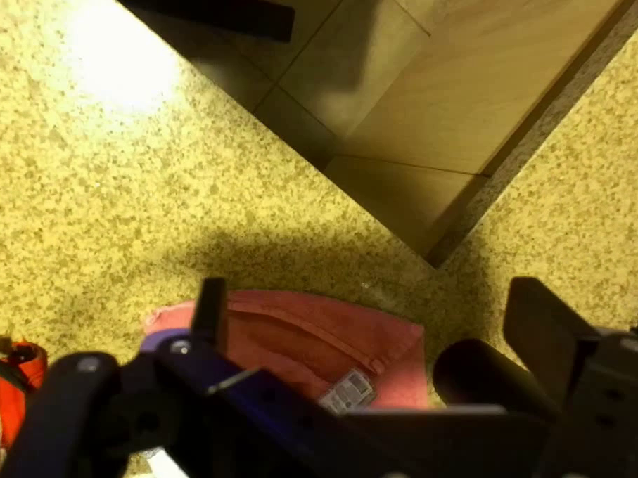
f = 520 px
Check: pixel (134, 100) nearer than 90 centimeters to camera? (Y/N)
Y.
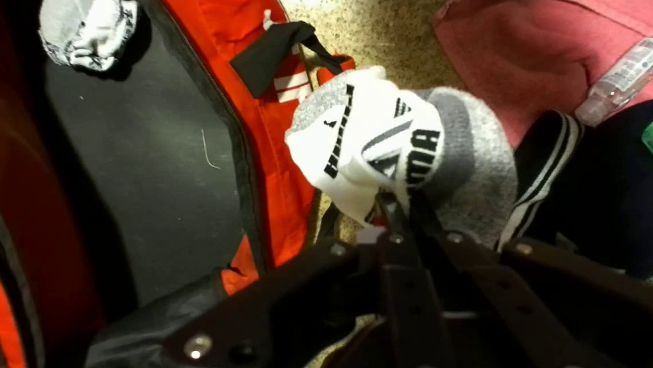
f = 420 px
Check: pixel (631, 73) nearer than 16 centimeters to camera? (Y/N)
N.
